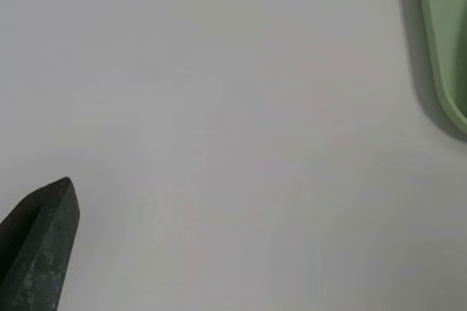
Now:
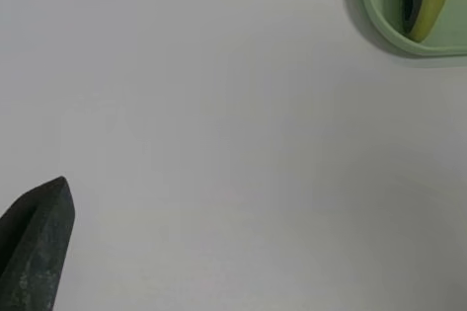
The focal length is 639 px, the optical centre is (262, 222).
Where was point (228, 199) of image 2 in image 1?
[268, 308]
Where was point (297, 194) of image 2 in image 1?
[343, 304]
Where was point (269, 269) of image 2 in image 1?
out of view
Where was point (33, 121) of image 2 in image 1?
hidden
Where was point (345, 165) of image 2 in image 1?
[398, 270]
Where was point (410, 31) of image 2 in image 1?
out of view
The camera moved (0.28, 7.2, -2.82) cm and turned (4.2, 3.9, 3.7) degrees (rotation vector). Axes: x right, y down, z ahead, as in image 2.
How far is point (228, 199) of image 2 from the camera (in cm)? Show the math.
In image 1: (268, 308)
Lens distortion: small
With the camera's turn undone = (268, 308) rotated by (-4.2, -3.9, -3.7) degrees = (231, 357)
Shift in y = 357 - 199 = 158 px
Pixels from centre = 357 - 222 = 135 px
Depth = (focal length · move down - pixels from centre · move ahead) / shift = (639 · 7.2 - 135 · (-2.82)) / 158 = (4600.8 - (-380.7)) / 158 = 4981.5 / 158 = 31.5 cm
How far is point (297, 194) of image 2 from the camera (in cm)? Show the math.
In image 1: (343, 304)
Lens distortion: small
With the camera's turn undone = (343, 304) rotated by (-4.2, -3.9, -3.7) degrees = (306, 347)
Shift in y = 347 - 194 = 153 px
Pixels from centre = 347 - 222 = 125 px
Depth = (focal length · move down - pixels from centre · move ahead) / shift = (639 · 7.2 - 125 · (-2.82)) / 153 = (4600.8 - (-352.5)) / 153 = 4953.3 / 153 = 32.4 cm
